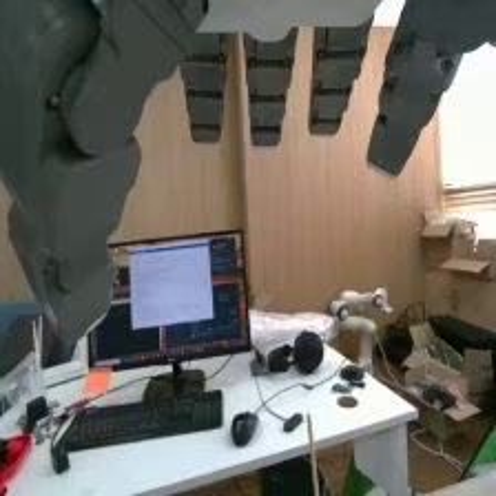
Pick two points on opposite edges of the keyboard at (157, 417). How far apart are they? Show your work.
Real size ≈ 41.7 cm
Opposite edges: (67, 432), (221, 408)
Size in the image = √((221 - 67)² + (432 - 408)²) = 156 px
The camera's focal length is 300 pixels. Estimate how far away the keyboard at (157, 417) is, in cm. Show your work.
Distance from the camera = focal length · real size / size in the image = 300 · 41.7 / 156 = 80.2 cm
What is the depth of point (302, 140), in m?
2.685
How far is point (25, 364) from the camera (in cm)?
94.8
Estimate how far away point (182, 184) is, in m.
2.697
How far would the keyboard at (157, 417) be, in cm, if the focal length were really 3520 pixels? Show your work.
Distance from the camera = focal length · real size / size in the image = 3520 · 41.7 / 156 = 940.9 cm
